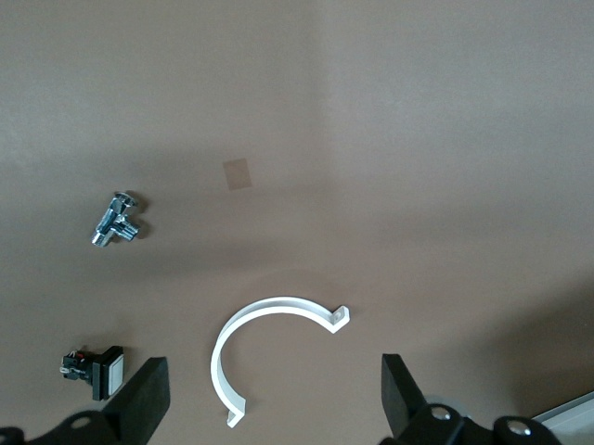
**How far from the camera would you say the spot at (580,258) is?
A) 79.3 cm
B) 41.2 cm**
B)

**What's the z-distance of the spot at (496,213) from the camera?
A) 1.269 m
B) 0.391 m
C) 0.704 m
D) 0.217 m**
B)

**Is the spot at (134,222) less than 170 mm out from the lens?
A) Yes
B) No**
B)

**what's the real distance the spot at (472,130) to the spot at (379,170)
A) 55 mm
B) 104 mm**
B)

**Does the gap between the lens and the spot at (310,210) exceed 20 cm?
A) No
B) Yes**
B)

